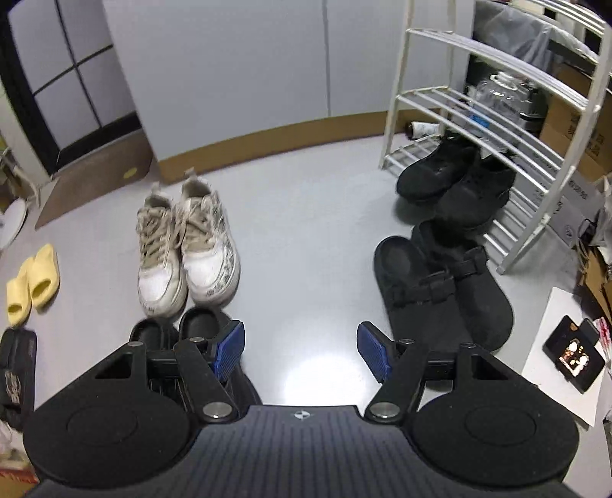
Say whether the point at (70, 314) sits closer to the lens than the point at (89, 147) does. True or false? true
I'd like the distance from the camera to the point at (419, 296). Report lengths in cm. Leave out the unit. 39.3
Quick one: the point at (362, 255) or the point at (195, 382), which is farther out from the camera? point at (362, 255)
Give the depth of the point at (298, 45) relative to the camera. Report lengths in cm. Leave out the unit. 52.7
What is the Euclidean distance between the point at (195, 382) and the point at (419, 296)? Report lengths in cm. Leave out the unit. 38.4
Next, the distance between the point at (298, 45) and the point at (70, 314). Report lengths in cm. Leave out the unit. 83.7
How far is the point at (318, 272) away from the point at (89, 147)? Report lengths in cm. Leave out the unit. 119.8
